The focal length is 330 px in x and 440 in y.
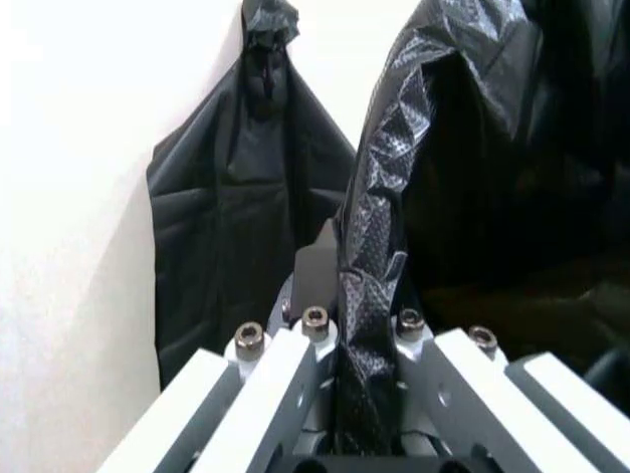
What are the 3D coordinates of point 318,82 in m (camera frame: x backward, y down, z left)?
(-0.451, -0.159, -0.004)

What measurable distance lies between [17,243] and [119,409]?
0.175 metres

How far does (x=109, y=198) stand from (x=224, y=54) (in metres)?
0.181

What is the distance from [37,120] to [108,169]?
0.220 ft

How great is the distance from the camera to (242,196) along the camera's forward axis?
403mm

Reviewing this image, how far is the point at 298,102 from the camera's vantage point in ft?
1.334

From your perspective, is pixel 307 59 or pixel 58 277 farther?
pixel 307 59

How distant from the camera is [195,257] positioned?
0.362 m

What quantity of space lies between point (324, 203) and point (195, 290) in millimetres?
173

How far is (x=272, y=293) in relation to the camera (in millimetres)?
442

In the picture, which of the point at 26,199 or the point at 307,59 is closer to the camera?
the point at 26,199

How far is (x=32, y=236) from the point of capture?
12.98 inches

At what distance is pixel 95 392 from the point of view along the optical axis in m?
0.374

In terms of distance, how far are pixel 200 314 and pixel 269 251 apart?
0.346 feet

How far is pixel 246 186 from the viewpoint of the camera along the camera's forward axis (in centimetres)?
40.5

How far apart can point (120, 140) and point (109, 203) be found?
5.4cm

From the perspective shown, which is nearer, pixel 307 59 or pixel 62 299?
pixel 62 299

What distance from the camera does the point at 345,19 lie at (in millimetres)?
456

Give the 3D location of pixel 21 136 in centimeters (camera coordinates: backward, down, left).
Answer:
(-31.7, -7.4, 28.7)

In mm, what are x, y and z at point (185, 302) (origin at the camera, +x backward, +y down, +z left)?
(-359, 55, 143)

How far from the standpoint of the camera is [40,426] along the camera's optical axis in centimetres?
35.3
